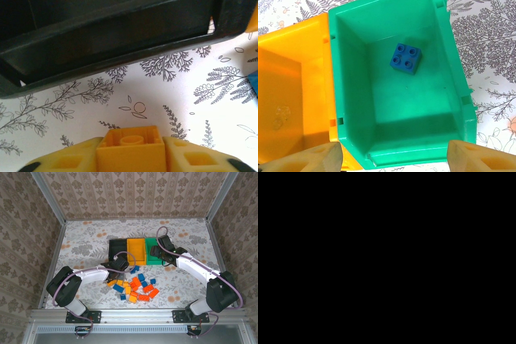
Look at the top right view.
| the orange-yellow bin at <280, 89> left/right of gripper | Left. |
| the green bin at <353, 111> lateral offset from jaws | Left by 41 mm. |
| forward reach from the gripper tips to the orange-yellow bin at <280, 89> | 139 mm. |
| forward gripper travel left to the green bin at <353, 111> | 74 mm. |
